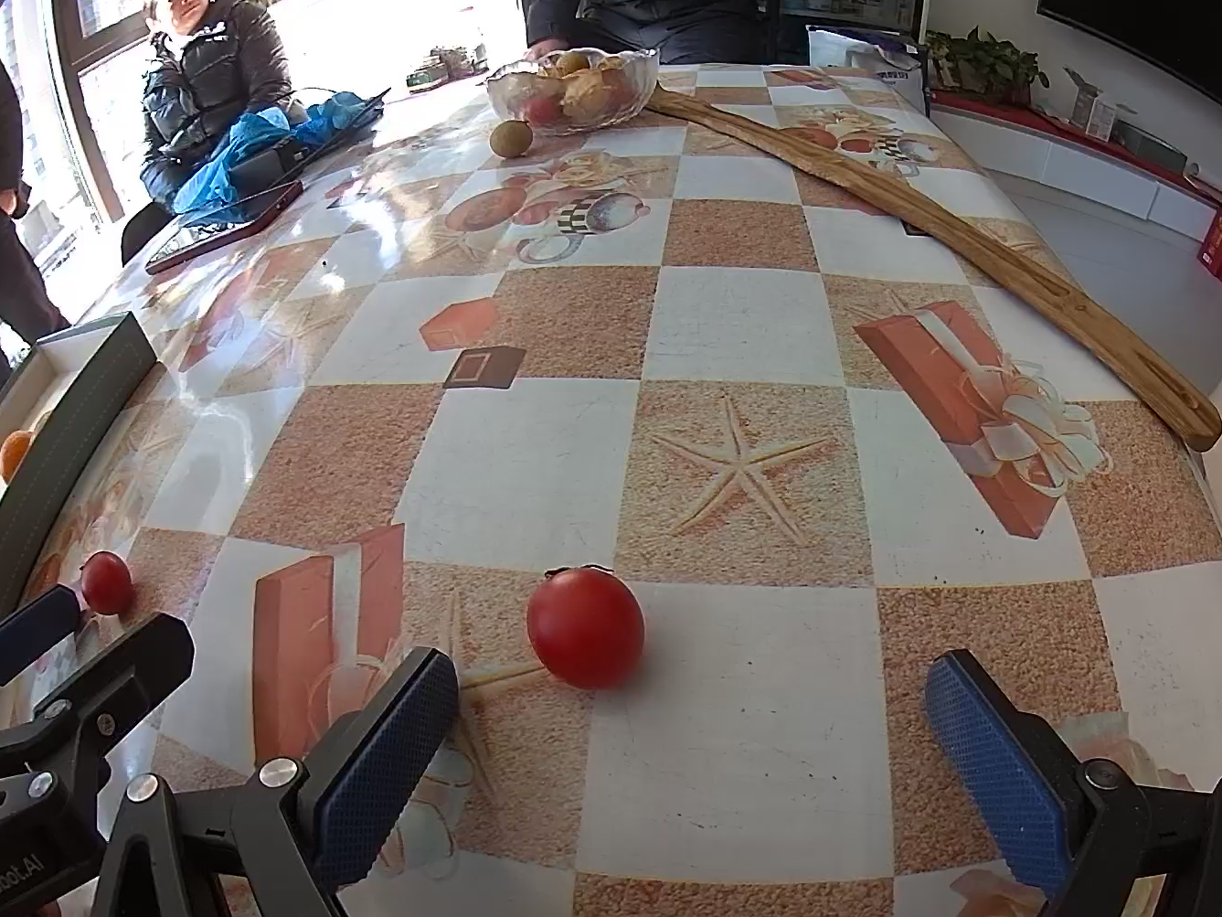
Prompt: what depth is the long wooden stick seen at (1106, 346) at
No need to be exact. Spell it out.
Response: one hundred fifty-nine millimetres

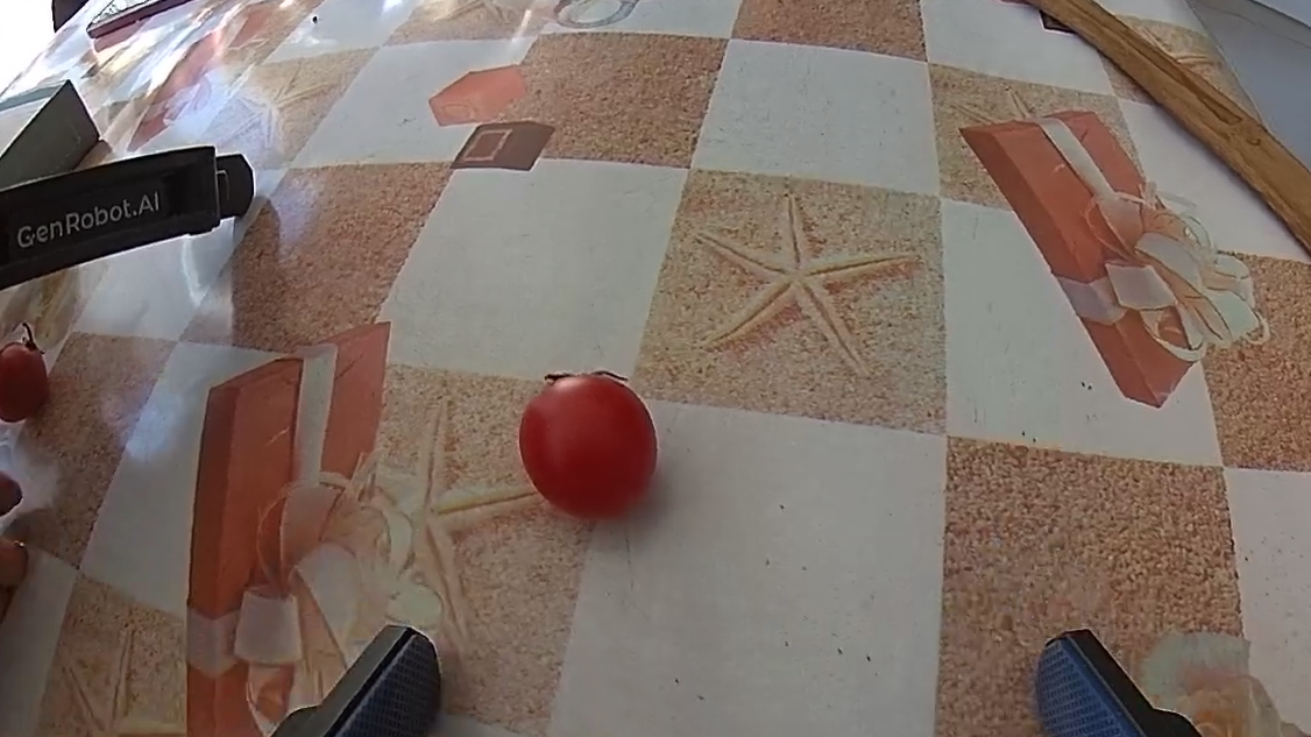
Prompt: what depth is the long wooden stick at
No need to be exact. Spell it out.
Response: one hundred seventy millimetres

